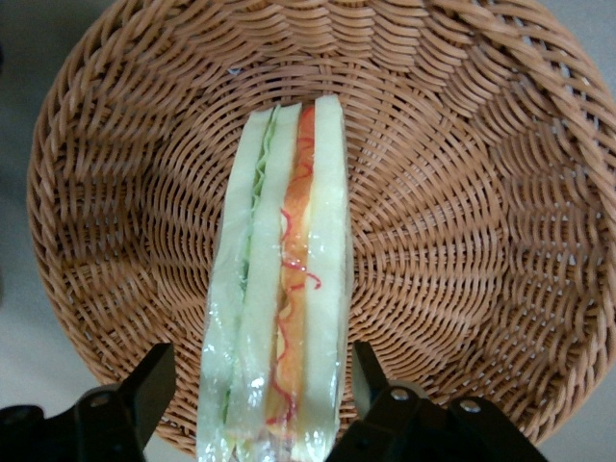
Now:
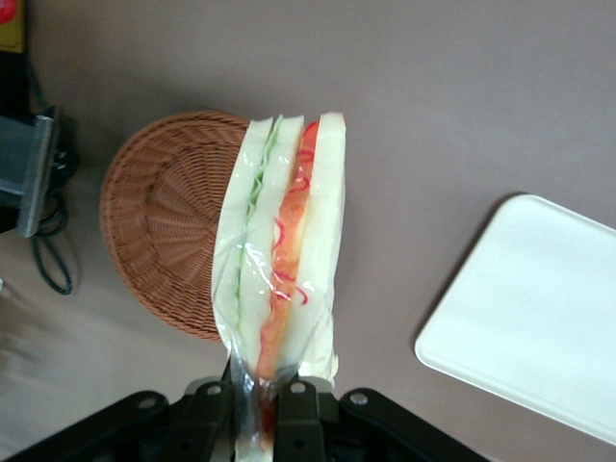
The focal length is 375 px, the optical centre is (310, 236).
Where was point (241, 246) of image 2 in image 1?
moved
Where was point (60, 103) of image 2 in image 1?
out of view
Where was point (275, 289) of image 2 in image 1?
moved
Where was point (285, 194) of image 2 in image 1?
moved
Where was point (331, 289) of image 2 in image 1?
moved
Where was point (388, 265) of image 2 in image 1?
out of view
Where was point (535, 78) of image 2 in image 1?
out of view
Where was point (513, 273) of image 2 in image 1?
out of view
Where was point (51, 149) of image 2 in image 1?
out of view
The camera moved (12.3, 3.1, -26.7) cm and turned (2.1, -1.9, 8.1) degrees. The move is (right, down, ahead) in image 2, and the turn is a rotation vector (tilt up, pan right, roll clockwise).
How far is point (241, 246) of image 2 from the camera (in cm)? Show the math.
Same point in image 1: it moved, so can't triangulate
Depth ≈ 14.7 cm
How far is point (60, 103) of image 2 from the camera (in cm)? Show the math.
Same point in image 1: out of view, so can't triangulate
Depth ≈ 47.6 cm
